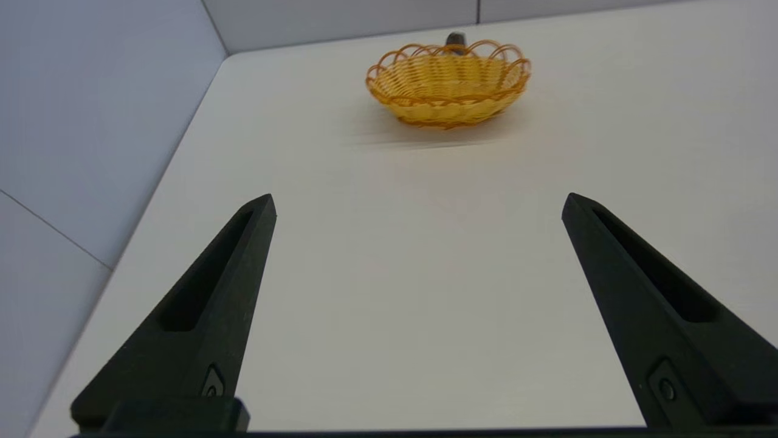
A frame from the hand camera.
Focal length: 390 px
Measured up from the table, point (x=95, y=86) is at 4.4 inches.
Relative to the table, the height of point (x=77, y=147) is 3.5 inches.
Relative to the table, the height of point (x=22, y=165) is 4.4 inches.
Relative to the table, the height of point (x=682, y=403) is 8.2 inches.
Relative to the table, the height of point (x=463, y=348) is 0.0 inches.
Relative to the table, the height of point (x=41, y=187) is 3.6 inches.
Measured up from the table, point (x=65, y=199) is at 2.7 inches.
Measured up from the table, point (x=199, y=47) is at 1.9 inches.
